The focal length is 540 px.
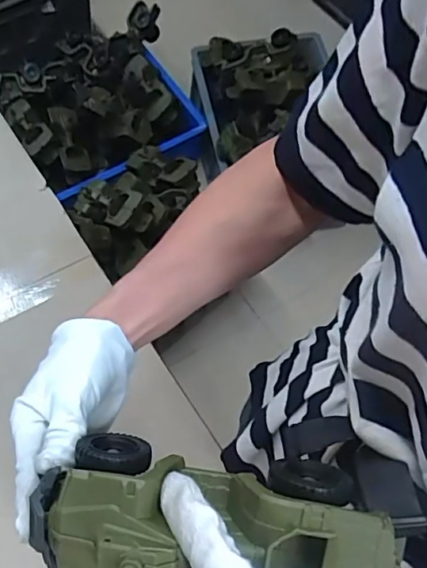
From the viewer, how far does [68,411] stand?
12.32 inches

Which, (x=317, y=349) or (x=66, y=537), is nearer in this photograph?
(x=66, y=537)

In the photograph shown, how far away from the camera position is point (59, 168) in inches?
51.10

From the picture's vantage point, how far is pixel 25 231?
626 mm

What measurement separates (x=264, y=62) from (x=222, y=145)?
0.24 m

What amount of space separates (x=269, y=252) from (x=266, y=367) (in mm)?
109

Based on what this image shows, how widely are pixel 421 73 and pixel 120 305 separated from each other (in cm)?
21.1

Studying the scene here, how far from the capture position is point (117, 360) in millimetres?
359

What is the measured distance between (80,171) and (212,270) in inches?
40.25

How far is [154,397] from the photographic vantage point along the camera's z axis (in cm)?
52.4

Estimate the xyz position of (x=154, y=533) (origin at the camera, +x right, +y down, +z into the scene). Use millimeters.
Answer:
(-30, 128, 256)

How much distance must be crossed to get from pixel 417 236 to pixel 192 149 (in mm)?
1254

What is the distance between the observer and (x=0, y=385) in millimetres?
521

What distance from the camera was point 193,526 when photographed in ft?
0.82

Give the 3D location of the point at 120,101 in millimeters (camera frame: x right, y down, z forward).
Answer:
(-239, -423, 1393)

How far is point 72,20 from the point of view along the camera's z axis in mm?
1434

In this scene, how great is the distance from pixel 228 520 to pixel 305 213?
8.96 inches

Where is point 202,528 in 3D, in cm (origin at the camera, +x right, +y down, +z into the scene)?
(-0.5, 12.1, 25.0)

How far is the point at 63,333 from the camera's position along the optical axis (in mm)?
361
